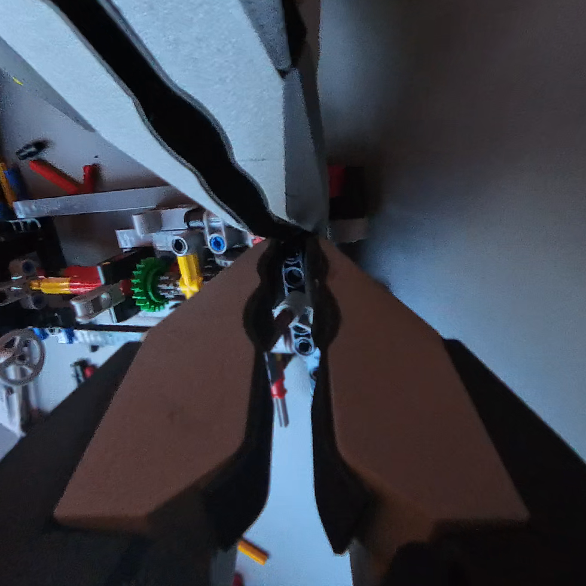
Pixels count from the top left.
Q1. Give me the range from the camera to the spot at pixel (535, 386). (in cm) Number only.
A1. 16

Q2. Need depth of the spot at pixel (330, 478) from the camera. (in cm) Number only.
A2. 7

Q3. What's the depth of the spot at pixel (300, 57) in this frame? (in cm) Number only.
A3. 10

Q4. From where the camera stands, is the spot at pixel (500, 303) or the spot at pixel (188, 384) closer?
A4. spot at pixel (188, 384)

